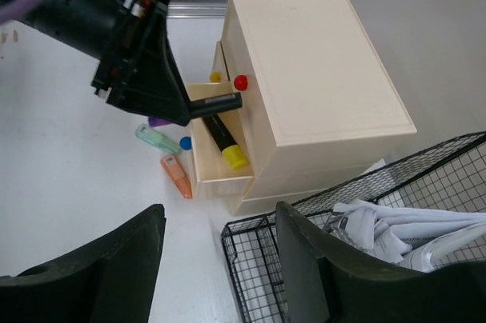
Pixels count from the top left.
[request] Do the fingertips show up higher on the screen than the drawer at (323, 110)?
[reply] no
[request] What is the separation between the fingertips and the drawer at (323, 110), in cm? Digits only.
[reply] 23.1
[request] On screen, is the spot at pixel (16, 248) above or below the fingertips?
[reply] below
